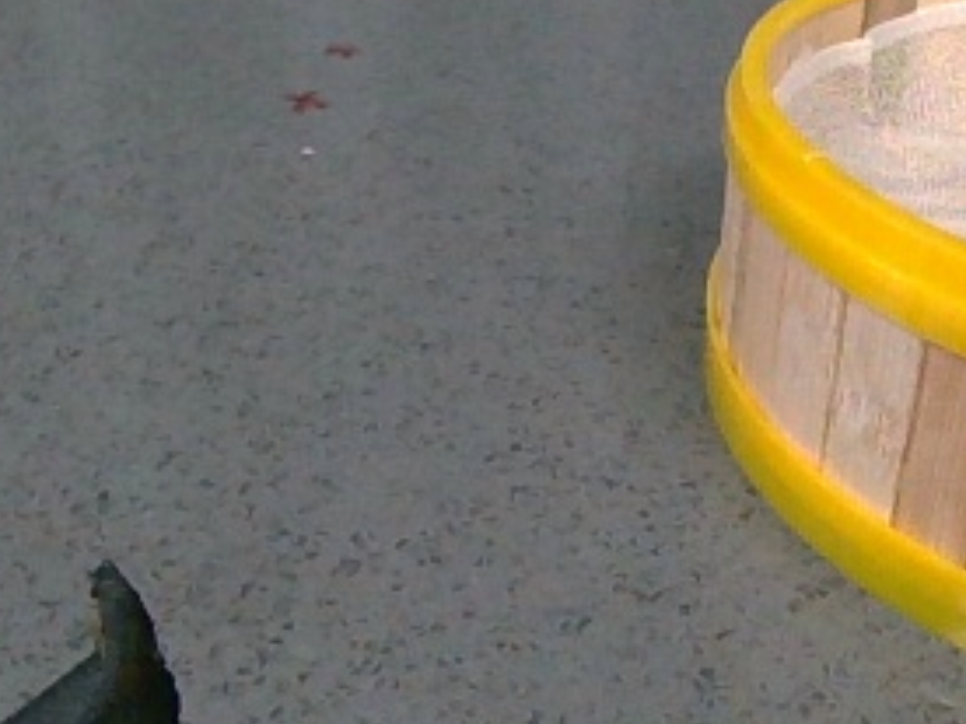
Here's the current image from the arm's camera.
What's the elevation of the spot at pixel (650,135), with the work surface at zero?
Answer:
0.0 inches.
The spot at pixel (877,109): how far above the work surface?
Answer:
1.4 inches.
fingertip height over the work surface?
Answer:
3.3 inches.
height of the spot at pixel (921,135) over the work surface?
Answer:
1.2 inches.
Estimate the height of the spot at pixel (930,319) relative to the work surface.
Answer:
2.2 inches.
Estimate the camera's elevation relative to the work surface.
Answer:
6.1 inches.
